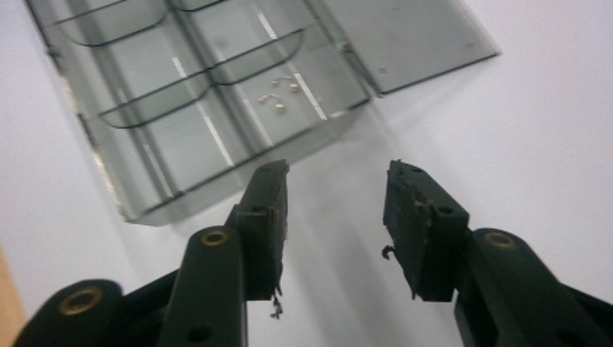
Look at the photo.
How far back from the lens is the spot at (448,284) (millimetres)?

approx. 74 millimetres

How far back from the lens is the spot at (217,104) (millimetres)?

approx. 187 millimetres

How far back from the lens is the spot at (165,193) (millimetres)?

approx. 172 millimetres

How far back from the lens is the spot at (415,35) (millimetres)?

approx. 216 millimetres

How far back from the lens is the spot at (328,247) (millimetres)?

approx. 176 millimetres

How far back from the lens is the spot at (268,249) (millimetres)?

approx. 73 millimetres

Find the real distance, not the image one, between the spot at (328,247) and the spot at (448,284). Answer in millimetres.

approx. 105 millimetres

